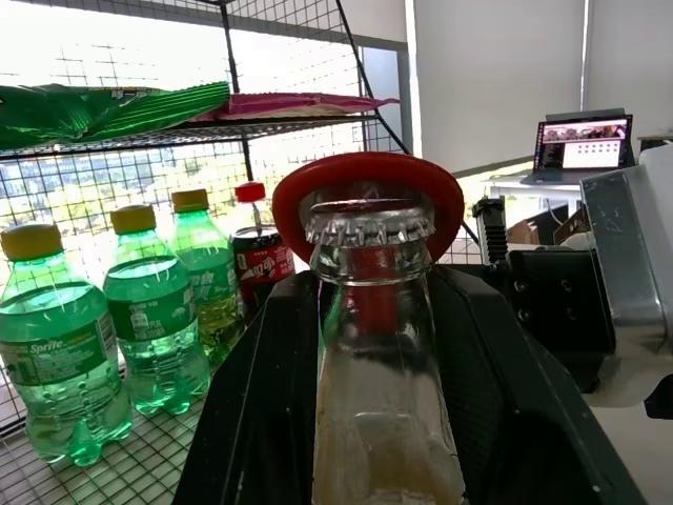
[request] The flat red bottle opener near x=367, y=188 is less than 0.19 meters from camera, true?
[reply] yes
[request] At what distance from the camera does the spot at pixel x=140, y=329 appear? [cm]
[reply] 30.0 centimeters
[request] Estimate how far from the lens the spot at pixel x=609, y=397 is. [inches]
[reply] 5.5 inches
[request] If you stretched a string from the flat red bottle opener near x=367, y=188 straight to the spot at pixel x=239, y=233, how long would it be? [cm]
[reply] 32.5 centimeters
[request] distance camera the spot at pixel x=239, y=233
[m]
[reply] 0.402 meters
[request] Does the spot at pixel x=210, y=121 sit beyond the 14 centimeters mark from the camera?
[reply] yes
